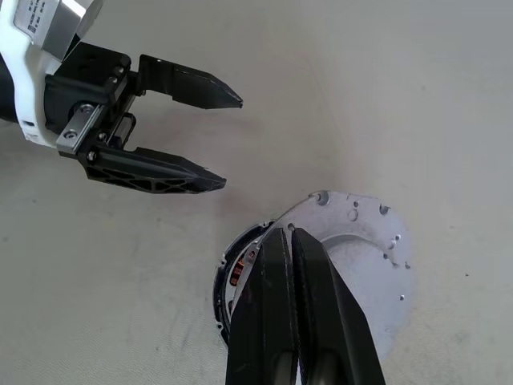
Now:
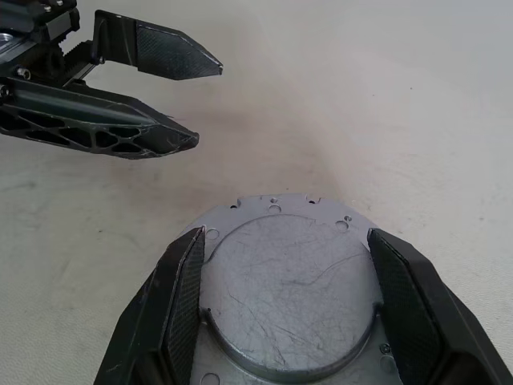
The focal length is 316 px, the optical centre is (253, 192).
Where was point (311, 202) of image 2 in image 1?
moved
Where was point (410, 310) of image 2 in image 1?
on the gripper
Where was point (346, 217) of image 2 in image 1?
moved
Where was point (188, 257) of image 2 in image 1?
on the gripper
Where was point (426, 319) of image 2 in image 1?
on the gripper
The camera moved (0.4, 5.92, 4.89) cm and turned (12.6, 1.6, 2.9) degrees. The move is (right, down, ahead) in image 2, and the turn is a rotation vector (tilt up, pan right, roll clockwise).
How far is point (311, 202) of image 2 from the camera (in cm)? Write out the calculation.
Same point in image 1: it moved, so can't triangulate
Depth ≈ 11.9 cm
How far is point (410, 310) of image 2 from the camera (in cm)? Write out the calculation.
Same point in image 1: it moves with the camera, so can't triangulate
Depth ≈ 7.2 cm
